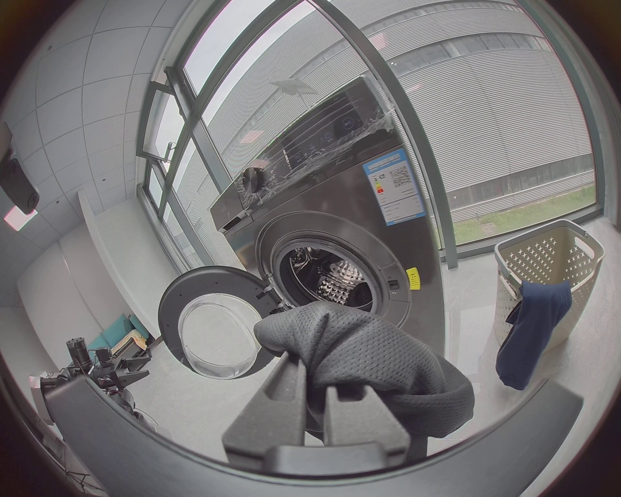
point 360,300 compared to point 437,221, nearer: Point 360,300.
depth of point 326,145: 24.2 centimetres.
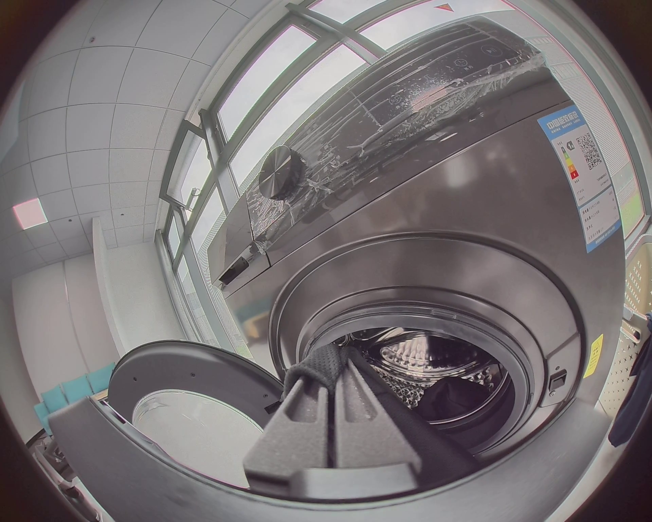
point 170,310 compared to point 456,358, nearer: Point 456,358.
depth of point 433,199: 11.6 centimetres.
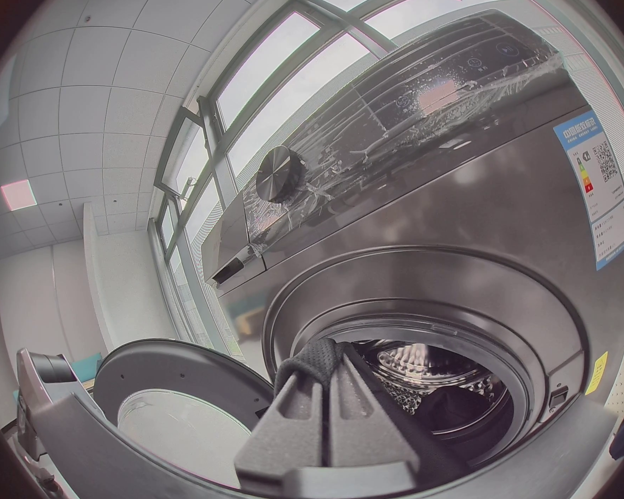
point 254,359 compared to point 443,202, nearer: Point 443,202.
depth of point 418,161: 11.0 centimetres.
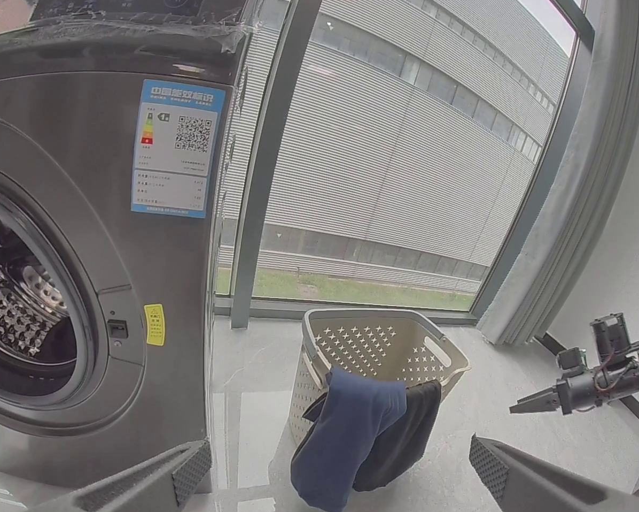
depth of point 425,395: 48.8 centimetres.
